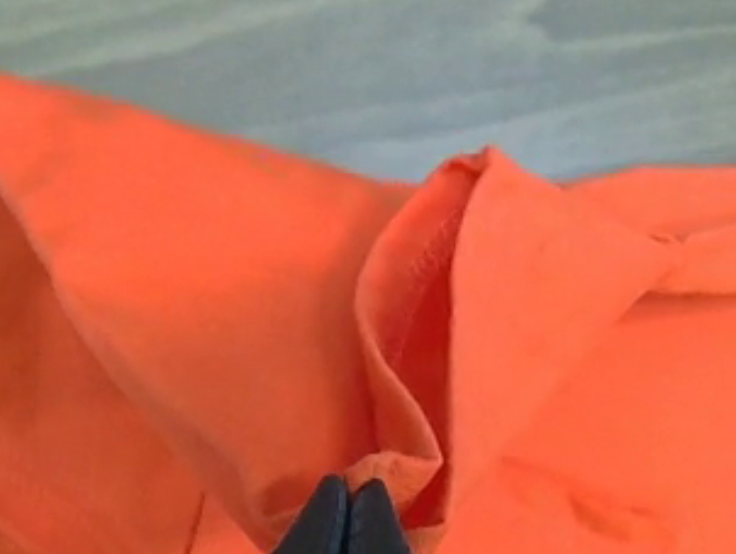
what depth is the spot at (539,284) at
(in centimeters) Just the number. 26.0
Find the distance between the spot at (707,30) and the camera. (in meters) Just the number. 0.351
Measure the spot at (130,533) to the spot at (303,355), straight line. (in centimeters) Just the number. 7.6
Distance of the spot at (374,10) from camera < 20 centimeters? Nope
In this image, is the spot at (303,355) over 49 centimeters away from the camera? Nope
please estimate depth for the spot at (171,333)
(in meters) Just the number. 0.236
